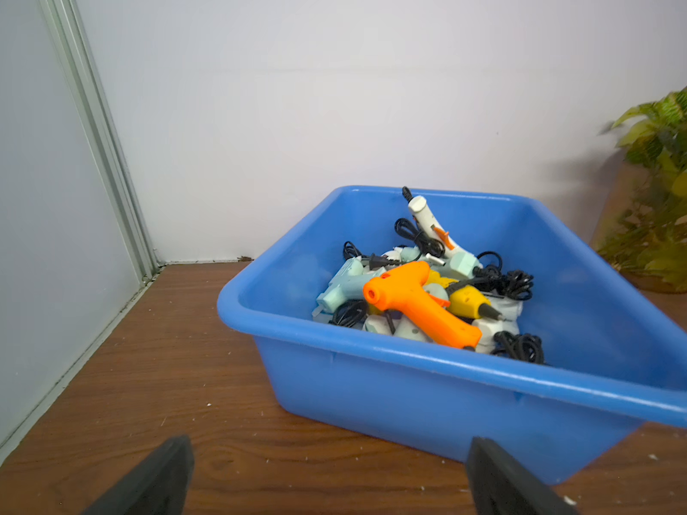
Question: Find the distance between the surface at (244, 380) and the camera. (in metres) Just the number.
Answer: 0.299

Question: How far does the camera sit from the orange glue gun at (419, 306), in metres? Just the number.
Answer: 0.274

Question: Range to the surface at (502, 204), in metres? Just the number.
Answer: 0.470

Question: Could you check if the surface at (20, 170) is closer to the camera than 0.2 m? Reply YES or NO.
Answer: NO

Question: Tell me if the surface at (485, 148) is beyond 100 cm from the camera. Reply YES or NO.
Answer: NO

